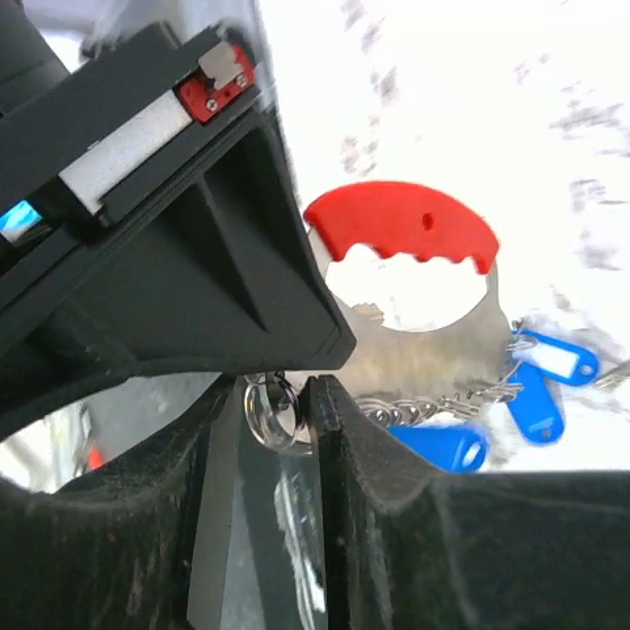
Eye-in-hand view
Is the blue-tagged key at (563, 361) to the gripper's left or to its right? Answer: right
Tell me whether the jaws would still fall short of the blue-tagged key at (563, 361) once pushed 3 cm along their axis. (yes/no) Answer: yes
